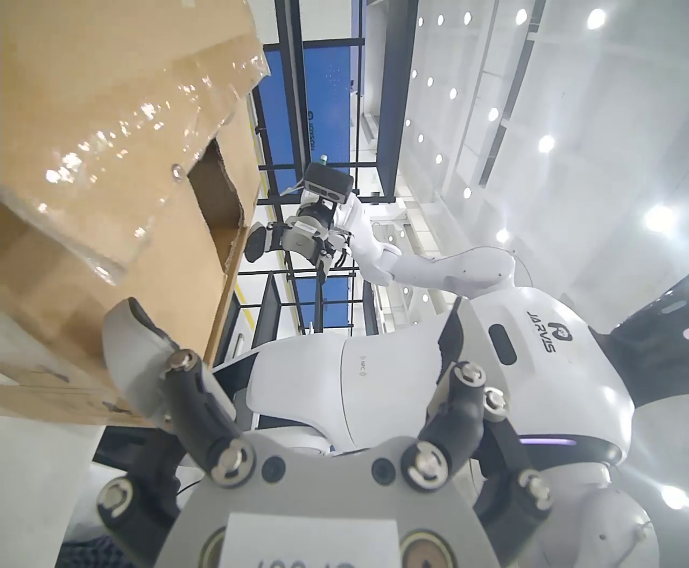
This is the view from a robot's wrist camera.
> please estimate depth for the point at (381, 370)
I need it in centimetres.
45.1
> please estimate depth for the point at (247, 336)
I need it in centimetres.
219.6
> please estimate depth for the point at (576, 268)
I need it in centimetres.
385.9
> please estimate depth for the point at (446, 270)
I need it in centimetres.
60.3
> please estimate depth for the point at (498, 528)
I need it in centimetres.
5.5
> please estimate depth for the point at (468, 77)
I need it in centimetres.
466.9
